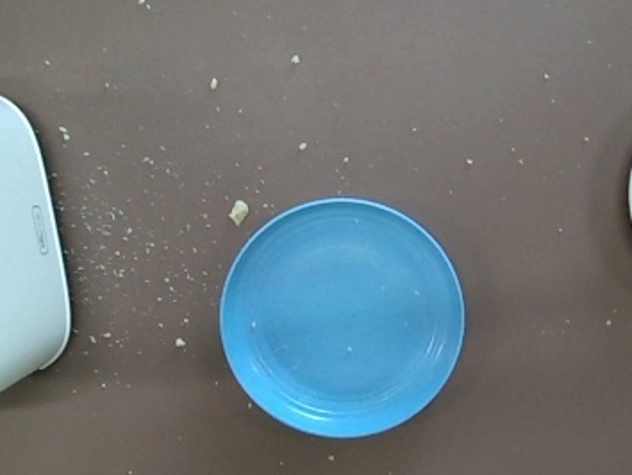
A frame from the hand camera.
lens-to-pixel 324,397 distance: 58.3 centimeters
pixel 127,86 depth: 57.1 centimeters
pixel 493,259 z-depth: 57.2 centimeters
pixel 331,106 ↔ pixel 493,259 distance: 18.5 centimeters
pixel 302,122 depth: 56.8 centimeters
